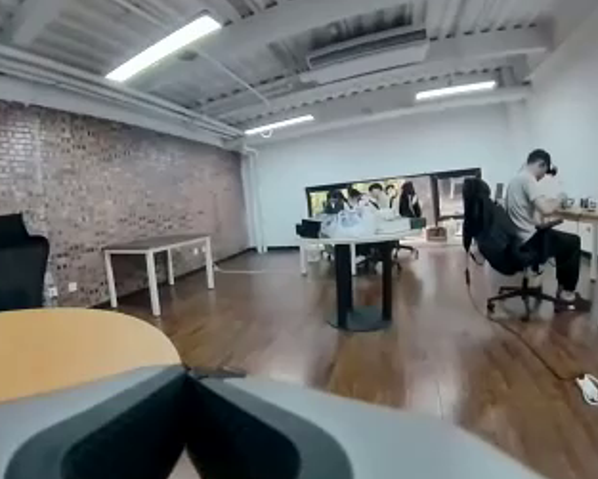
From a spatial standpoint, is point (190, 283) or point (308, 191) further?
point (308, 191)

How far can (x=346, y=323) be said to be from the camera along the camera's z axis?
7.728 feet

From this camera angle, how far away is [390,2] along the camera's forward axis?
2138 millimetres

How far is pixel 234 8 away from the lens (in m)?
2.184

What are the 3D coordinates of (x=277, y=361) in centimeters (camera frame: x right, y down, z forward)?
(-10.2, 78.2, 183.5)

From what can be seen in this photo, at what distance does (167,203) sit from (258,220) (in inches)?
94.23

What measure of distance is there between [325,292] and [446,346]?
4.945ft

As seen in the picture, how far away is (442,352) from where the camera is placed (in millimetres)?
1865

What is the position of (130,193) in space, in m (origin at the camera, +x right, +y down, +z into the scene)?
(-2.033, -0.576, 3.133)

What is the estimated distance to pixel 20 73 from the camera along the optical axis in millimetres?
1460

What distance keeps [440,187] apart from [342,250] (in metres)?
3.953

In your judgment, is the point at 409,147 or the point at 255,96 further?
the point at 409,147

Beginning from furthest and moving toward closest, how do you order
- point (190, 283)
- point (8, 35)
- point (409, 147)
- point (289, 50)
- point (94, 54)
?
1. point (409, 147)
2. point (190, 283)
3. point (289, 50)
4. point (94, 54)
5. point (8, 35)

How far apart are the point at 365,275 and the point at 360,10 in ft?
9.447

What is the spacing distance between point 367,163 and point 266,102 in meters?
2.168

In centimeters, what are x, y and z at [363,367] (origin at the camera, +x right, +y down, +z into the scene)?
(41.6, 75.2, 176.0)

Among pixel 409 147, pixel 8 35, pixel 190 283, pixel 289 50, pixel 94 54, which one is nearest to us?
pixel 8 35

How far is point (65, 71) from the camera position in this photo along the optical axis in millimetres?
1757

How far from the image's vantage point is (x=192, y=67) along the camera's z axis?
2892 mm

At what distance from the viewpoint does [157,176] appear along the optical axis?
363.8 cm

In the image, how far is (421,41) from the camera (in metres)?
2.813

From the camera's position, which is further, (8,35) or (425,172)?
(425,172)

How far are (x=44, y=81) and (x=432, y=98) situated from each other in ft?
17.462
